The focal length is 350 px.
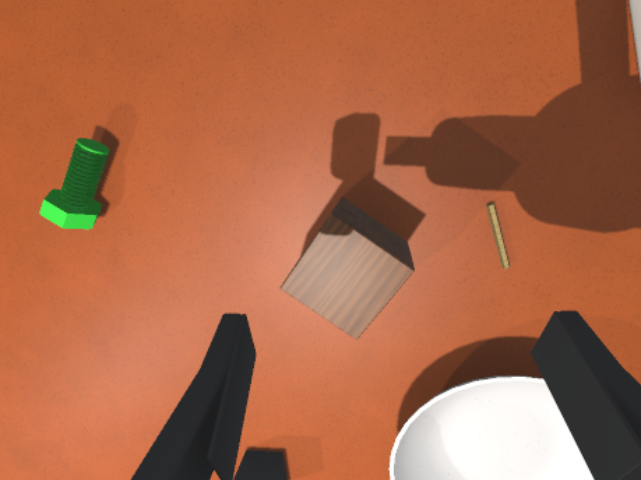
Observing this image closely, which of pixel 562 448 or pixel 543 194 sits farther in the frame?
pixel 562 448

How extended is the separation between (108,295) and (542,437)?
1.145ft

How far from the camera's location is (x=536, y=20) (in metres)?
0.19

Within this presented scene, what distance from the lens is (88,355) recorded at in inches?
12.22

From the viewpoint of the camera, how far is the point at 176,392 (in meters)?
0.31

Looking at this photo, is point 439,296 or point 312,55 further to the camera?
point 439,296

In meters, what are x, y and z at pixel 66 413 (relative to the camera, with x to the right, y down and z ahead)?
(-0.236, 0.161, 0.335)

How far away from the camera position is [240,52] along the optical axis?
0.723 feet

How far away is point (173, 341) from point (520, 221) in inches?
10.71

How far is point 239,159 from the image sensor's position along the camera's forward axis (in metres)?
0.24

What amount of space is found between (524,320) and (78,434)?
40.1 centimetres

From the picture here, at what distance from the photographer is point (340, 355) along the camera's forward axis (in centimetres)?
27.0

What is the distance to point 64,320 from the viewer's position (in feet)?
1.00

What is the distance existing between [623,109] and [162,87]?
0.915 feet

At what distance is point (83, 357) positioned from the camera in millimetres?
312

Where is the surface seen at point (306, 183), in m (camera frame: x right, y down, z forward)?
(-0.009, -0.038, 0.237)
